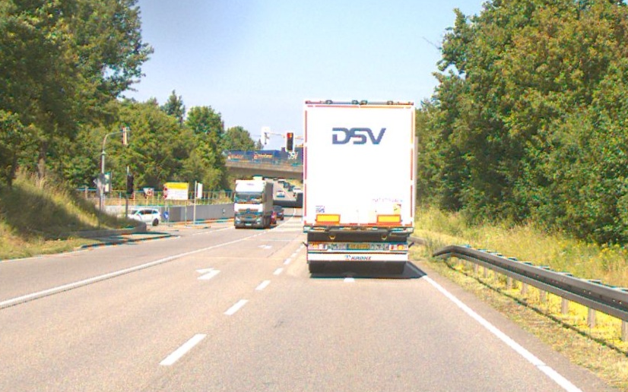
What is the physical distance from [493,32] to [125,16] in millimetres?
20794

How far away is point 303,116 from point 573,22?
2642cm

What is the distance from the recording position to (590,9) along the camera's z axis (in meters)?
51.6

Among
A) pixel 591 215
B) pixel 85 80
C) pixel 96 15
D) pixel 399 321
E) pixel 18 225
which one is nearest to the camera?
pixel 399 321

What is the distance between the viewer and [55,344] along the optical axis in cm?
1397

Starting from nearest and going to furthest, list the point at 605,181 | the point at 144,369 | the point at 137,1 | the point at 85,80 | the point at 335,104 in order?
the point at 144,369
the point at 335,104
the point at 605,181
the point at 85,80
the point at 137,1

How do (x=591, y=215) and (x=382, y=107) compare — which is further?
(x=591, y=215)

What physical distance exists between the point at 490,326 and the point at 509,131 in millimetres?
34459

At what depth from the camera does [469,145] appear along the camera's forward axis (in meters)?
60.6

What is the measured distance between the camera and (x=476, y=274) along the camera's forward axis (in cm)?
2956

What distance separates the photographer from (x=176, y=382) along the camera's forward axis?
10995mm

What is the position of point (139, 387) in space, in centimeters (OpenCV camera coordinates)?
(-150, 157, 1065)

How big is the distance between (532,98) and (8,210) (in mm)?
23128

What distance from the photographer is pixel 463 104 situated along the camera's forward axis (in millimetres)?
57944

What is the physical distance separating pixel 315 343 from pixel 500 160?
4165 cm

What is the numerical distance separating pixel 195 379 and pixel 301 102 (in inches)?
670

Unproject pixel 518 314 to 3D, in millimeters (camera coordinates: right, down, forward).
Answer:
(3110, 1709, 18458)

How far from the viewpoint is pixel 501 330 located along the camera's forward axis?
1609 cm

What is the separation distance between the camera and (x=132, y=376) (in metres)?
11.3

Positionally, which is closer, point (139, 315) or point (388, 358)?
point (388, 358)

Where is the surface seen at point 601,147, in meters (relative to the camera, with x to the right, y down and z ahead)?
(7.53, -1.20, 31.74)

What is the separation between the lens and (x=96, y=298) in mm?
20876

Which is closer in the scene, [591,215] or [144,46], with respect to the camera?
[591,215]
